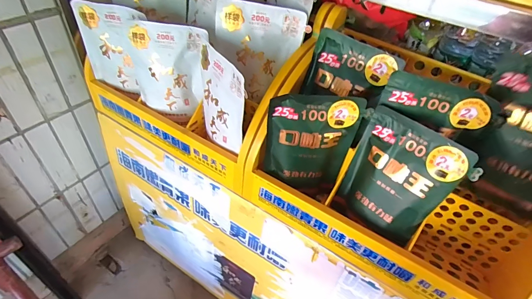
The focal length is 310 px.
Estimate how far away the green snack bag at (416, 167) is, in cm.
53.1
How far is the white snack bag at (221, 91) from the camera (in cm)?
59.0
